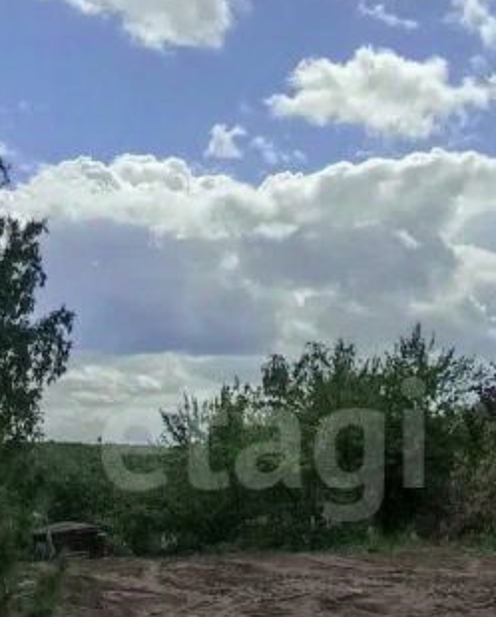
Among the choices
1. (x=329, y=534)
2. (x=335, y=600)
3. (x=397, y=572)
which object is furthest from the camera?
(x=329, y=534)

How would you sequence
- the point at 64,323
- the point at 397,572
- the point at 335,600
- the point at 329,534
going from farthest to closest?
the point at 64,323 > the point at 329,534 > the point at 397,572 > the point at 335,600

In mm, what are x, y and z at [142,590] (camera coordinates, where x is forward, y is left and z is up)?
(11745, 1046, -2783)

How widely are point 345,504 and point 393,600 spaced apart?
25.5 ft

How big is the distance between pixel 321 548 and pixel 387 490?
1.58 metres

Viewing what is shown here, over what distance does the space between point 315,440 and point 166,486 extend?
2.61 metres

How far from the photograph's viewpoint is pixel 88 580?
42.1ft

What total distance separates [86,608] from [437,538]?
8.80 metres

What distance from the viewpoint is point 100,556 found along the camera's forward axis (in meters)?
18.6

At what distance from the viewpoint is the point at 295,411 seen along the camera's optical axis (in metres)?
18.6

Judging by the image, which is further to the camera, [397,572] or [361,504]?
[361,504]

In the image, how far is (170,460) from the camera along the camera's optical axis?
18.8 metres

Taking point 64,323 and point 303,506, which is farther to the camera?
point 64,323

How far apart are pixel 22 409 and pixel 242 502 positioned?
10916mm

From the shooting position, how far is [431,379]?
733 inches

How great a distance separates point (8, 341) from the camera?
28.2 m

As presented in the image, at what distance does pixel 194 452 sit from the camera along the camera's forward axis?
18434mm

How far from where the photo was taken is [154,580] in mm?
12794

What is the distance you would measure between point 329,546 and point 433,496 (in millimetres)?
2058

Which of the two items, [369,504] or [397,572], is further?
[369,504]

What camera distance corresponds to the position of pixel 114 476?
20147 mm

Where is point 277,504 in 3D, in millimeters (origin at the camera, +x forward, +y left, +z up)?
(18251, -471, -3034)

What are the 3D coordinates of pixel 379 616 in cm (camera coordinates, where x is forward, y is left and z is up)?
(950, -106, -246)
